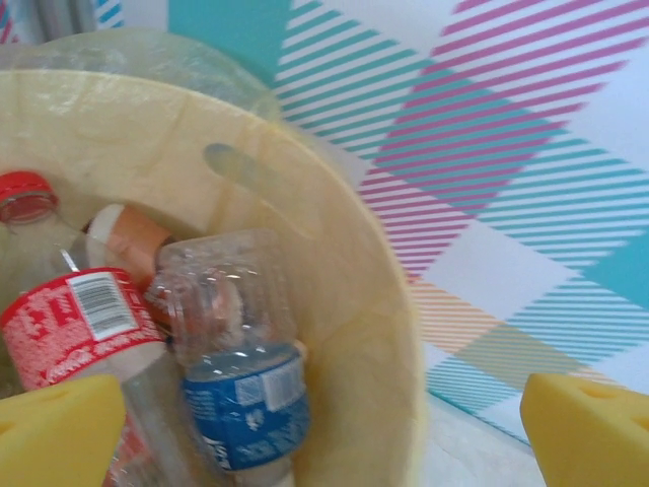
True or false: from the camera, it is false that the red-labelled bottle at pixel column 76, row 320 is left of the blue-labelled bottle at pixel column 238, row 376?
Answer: false
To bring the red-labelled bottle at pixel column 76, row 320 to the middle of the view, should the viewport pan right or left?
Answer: left
